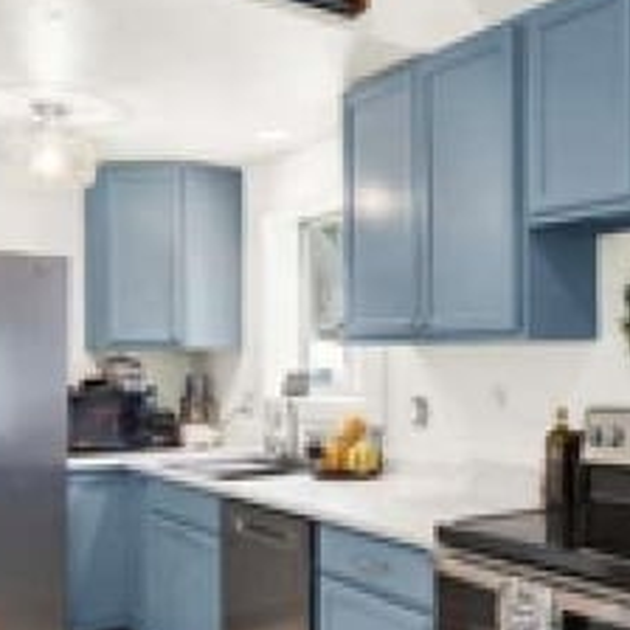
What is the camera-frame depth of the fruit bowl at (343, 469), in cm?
343.0
